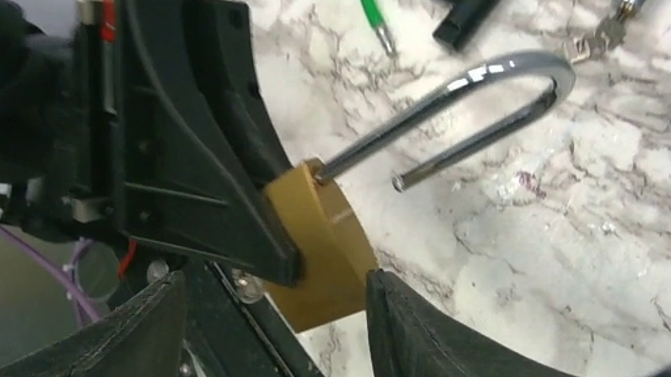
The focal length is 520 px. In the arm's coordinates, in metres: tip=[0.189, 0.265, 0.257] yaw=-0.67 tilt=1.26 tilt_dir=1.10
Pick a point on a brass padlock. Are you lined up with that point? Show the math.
Brass padlock: pixel (315, 244)
Where the gripper would land, going straight down: (341, 300)
Offset right in the picture ≈ -0.004 m
Offset up in the picture ≈ 0.018 m
Picture right, in the arm's axes = (cos(yaw), sin(yaw)) = (cos(-0.67), sin(-0.67)) = (0.784, -0.621)
Picture up, in the arm's axes = (-sin(yaw), cos(yaw)) = (0.621, 0.784)
Move = offset right × picture right + offset up × picture up = -0.004 × (0.784, -0.621) + 0.018 × (0.621, 0.784) = (0.008, 0.017) m
Target = tip + move = (0.189, 0.265) + (0.008, 0.017) = (0.197, 0.282) m
Length of the move = √(0.008² + 0.017²) = 0.019 m
Lined up (within 0.02 m)? 0.019 < 0.02, so yes
